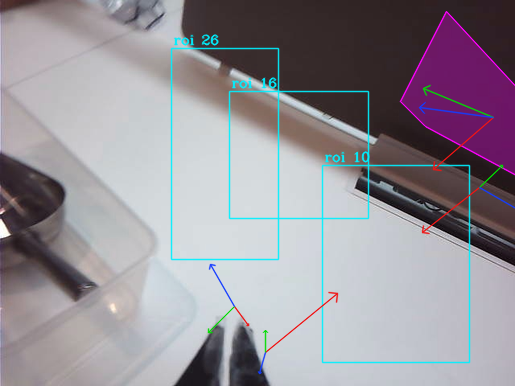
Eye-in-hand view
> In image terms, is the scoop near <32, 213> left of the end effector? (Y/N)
Y
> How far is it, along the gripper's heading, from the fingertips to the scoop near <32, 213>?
Approximately 22.7 cm.
